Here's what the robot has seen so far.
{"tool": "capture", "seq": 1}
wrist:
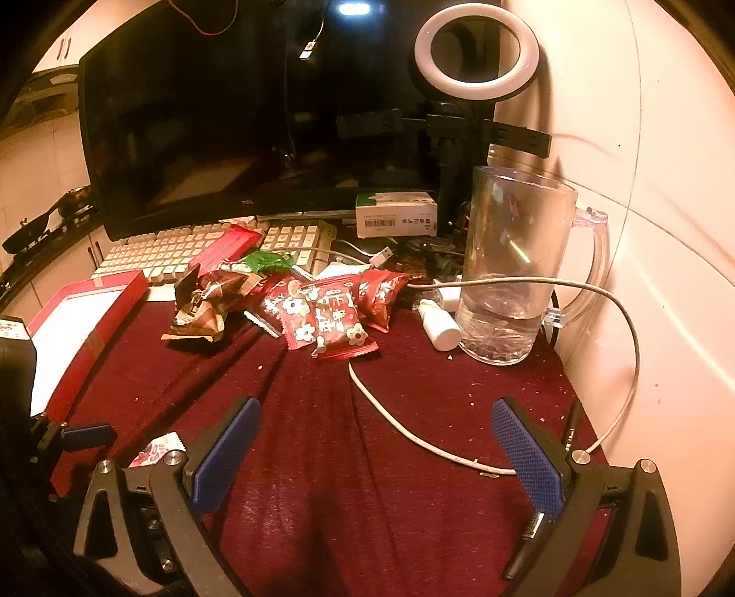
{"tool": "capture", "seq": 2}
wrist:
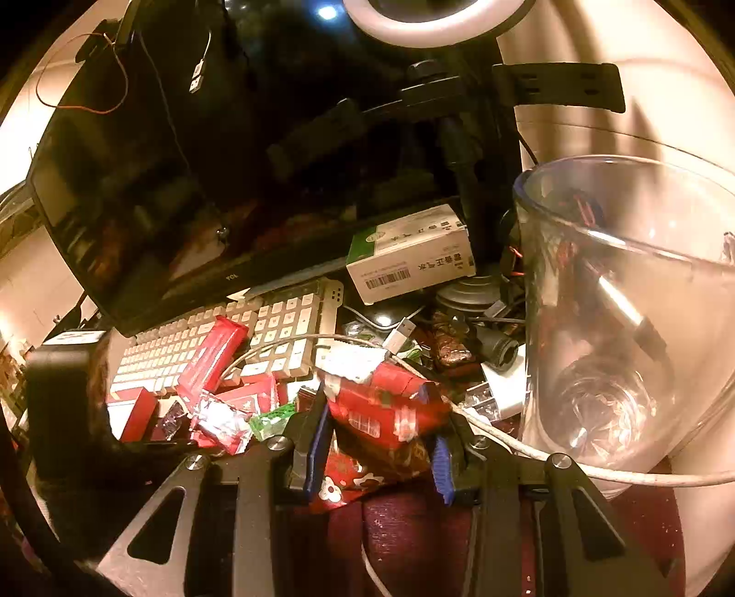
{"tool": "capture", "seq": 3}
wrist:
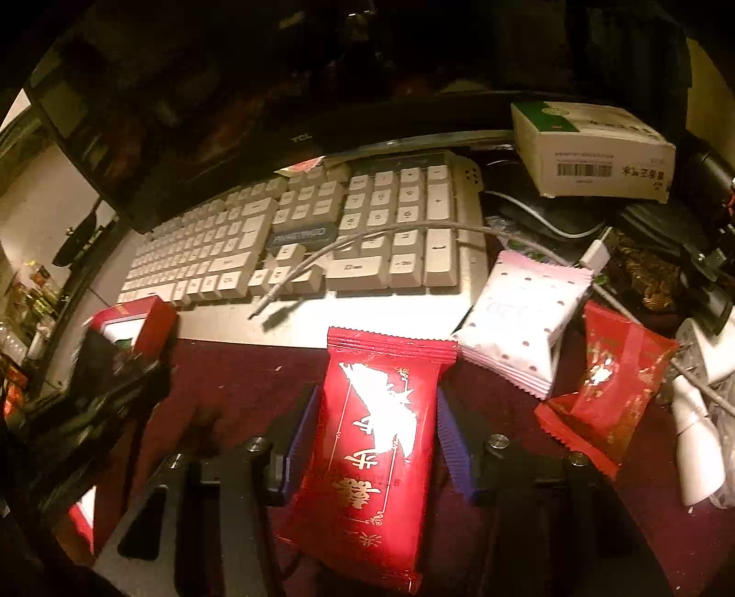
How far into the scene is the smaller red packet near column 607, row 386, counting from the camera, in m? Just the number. 0.080
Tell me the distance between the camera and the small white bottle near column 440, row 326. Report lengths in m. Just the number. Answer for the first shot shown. 0.233
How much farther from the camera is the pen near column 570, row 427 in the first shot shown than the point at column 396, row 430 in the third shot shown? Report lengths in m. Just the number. 0.052
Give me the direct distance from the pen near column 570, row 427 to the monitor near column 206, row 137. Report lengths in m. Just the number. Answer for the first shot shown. 0.544
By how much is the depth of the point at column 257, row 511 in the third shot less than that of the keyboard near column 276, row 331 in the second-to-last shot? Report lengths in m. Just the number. 0.225
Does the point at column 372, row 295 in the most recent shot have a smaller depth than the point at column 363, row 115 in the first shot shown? Yes.
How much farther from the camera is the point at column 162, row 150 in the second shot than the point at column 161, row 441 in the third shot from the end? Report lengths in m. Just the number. 0.068
